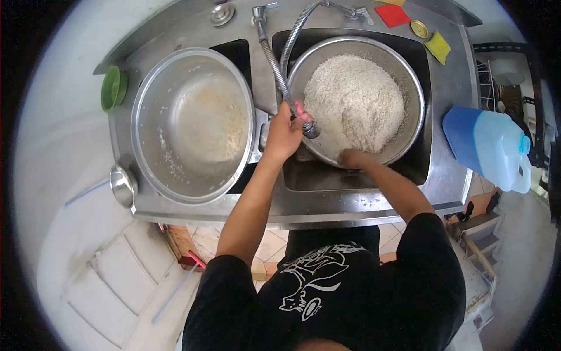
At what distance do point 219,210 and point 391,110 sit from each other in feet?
2.251

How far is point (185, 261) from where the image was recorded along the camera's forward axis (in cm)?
193.4

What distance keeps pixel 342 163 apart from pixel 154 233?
2023mm

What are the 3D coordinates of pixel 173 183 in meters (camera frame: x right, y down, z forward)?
(-0.433, 0.003, 0.569)

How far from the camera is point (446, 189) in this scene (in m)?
0.457

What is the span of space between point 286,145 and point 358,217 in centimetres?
33.2

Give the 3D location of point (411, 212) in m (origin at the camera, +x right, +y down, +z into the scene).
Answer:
(0.278, 0.068, 0.337)

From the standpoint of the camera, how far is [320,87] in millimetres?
582

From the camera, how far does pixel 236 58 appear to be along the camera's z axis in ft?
1.269

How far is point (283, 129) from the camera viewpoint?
33.3cm

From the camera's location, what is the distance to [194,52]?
336mm

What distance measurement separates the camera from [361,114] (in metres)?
0.585

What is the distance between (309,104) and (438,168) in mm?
520

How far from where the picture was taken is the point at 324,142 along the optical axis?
66.4 cm

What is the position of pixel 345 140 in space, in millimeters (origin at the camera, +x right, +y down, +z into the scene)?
(222, -170, 680)

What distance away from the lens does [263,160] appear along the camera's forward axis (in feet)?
1.139
